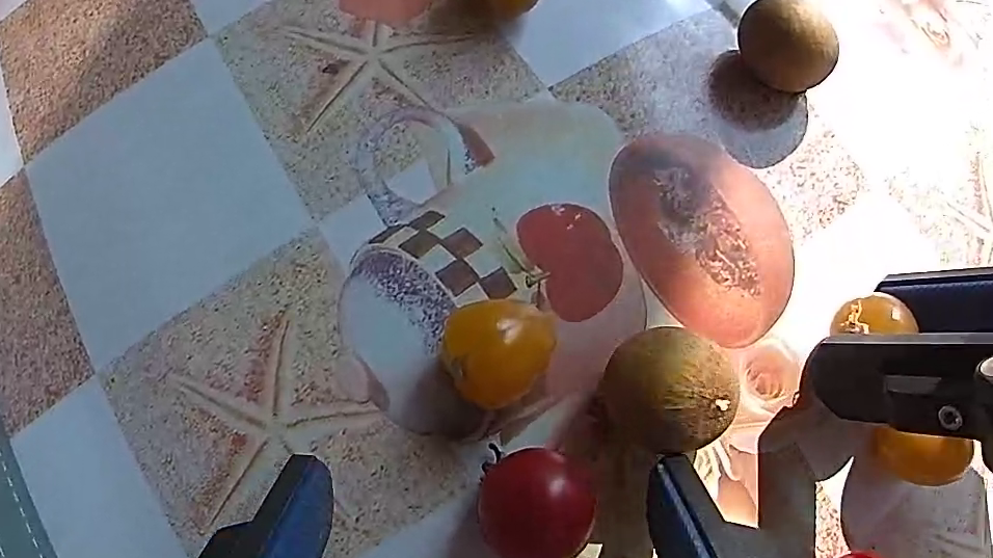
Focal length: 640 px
### In the image, should the red cherry tomato at pixel (536, 507) move up or down to reach the yellow tomato at pixel (495, 343)? Return JSON.
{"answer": "up"}

### In this gripper camera view, is the yellow tomato at pixel (495, 343) too wide to fit between fingers that open to 5 centimeters? Return JSON.
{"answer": false}

